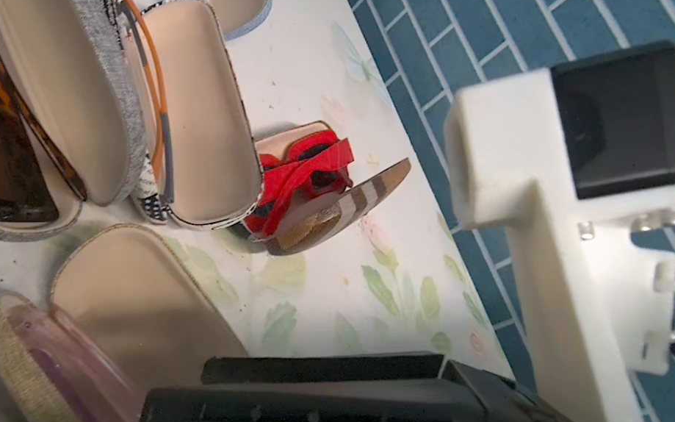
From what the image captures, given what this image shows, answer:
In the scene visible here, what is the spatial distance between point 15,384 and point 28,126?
117 millimetres

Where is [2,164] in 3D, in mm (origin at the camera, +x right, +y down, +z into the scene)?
(-145, -19, 194)

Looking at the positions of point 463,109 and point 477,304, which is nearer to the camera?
point 463,109

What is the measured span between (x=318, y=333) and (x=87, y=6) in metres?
0.236

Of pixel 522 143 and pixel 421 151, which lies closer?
pixel 522 143

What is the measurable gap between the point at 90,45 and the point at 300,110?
274 millimetres

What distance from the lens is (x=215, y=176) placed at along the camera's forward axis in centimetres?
28.6

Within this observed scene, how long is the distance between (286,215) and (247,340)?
7.7 centimetres

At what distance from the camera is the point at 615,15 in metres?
0.595

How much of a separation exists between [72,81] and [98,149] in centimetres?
3.0

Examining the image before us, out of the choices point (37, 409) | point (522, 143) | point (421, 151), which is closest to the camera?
point (522, 143)

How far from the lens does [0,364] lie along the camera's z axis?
14.3 cm

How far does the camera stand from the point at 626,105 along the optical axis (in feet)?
0.392

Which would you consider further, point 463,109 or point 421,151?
point 421,151

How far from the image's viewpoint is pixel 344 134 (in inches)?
20.39

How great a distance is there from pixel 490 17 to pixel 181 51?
461 millimetres

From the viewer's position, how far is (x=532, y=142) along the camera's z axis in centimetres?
12.2

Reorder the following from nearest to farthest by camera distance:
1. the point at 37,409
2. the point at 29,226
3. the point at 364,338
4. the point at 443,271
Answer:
the point at 37,409 → the point at 29,226 → the point at 364,338 → the point at 443,271

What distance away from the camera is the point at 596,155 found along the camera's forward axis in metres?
0.119

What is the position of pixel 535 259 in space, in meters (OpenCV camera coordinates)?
(0.045, 0.012, 0.126)

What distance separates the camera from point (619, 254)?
4.84 inches

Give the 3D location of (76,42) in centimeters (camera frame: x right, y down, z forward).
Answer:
(-11.4, -6.8, 20.5)

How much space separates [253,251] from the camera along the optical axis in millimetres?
331
